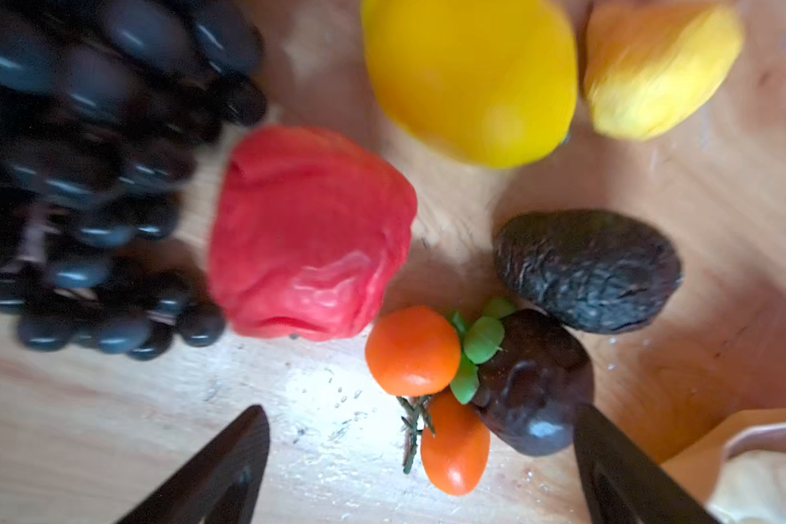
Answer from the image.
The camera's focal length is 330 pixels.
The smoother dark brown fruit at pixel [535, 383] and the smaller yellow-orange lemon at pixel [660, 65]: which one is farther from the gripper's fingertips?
The smaller yellow-orange lemon.
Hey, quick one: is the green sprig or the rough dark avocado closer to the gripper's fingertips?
The green sprig.
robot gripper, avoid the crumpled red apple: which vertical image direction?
Down.
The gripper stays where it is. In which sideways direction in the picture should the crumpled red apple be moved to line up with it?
Right.
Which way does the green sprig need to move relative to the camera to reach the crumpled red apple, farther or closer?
Closer.
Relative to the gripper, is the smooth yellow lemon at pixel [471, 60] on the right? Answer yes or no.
Yes.
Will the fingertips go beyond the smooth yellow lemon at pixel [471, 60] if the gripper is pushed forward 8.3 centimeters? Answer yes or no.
Yes.
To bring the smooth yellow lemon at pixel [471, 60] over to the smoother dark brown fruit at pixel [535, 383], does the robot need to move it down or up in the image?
Down.
